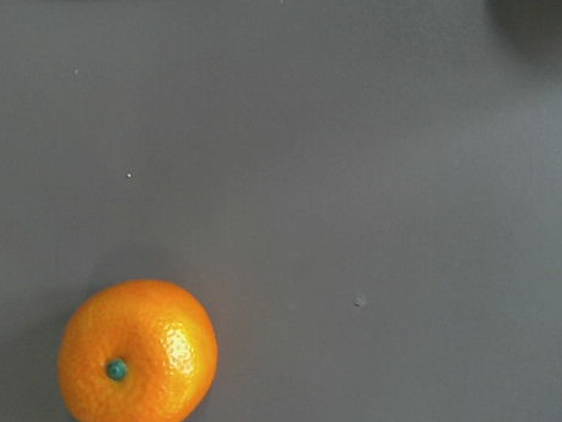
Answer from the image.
Q1. Find the distance between point (114,265) and the camera. (Unit: inches) Tell me briefly.
A1. Looks like 11.9 inches.

Q2. What's the depth of point (234,181) in this frame? (Unit: inches) Tell me briefly.
A2. Maybe 11.8 inches.

Q3. How much distance separates the camera from point (452,246)? (Unit: inches) Tell me briefly.
A3. I'd say 11.3 inches.

Q4. Would point (449,55) be more than 5 inches from the camera in this shot? (yes/no)
A4. yes

Q5. What's the 3D distance point (553,158) to point (449,55)? (Unit: inches) Tell me briefly.
A5. roughly 3.1 inches

Q6. How far from the camera would you say point (322,158) is? (Unit: inches) Tell me briefly.
A6. About 11.7 inches.

Q7. what's the real distance point (346,409) to point (322,158)
(Unit: inches) Tell me briefly.
A7. Roughly 5.1 inches in a straight line.

Q8. Please verify whether the lens is less than 20 inches from point (346,409). (yes/no)
A8. yes

